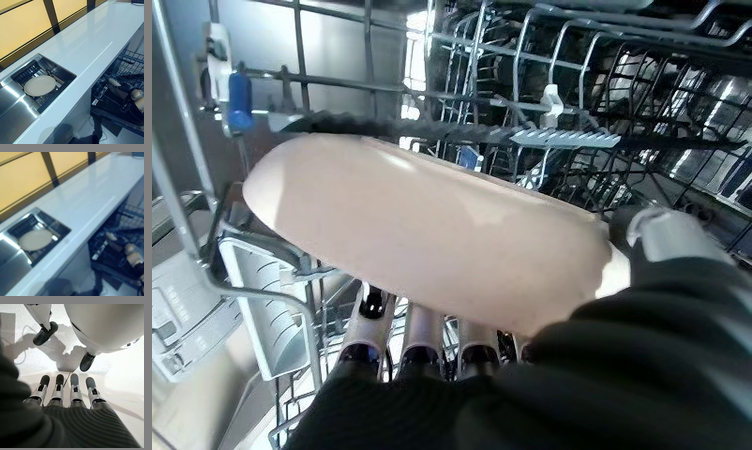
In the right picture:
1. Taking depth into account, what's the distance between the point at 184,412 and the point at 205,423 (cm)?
4.2 centimetres
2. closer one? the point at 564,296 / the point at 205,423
The point at 564,296
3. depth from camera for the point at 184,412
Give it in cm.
26.3 centimetres
